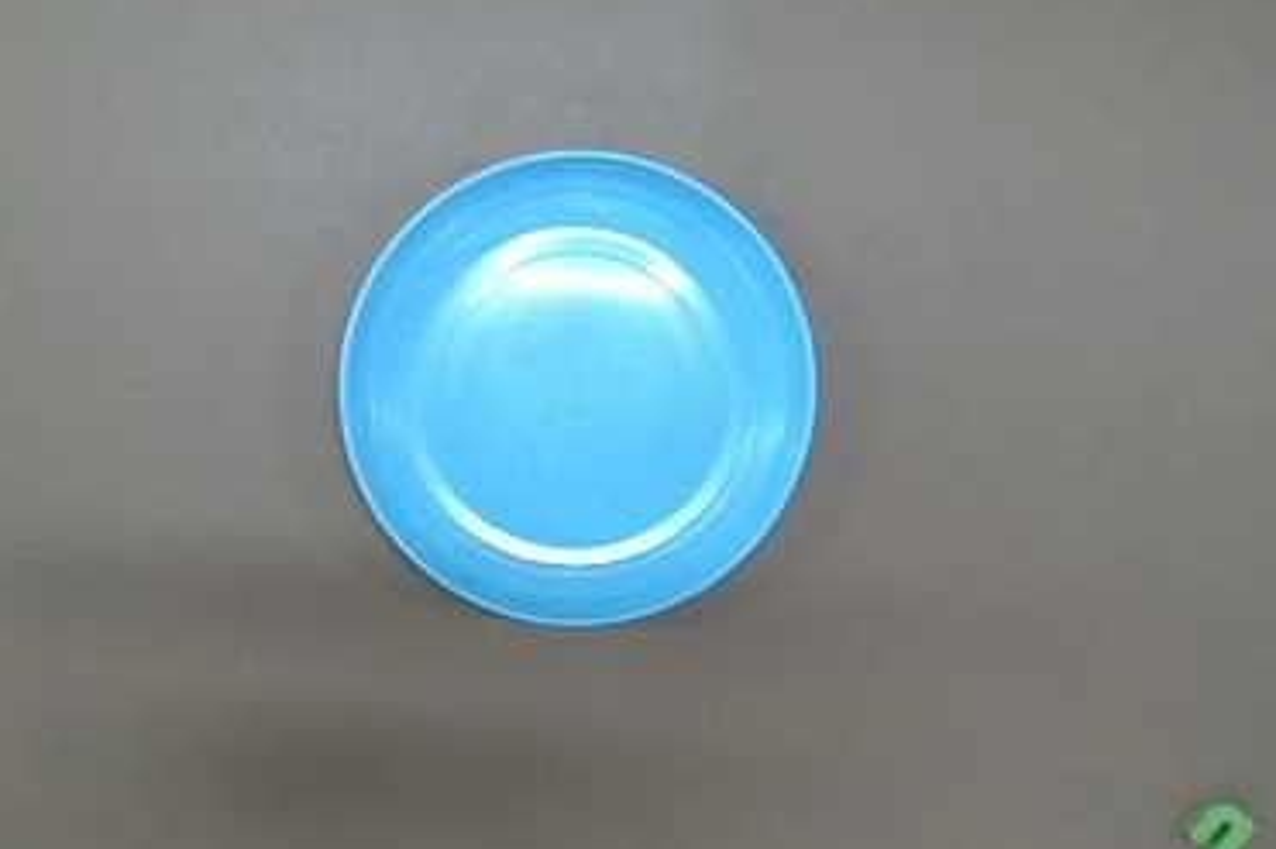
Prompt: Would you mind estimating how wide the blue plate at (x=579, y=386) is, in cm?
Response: 19.9

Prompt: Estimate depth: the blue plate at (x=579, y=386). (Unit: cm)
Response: 57.3

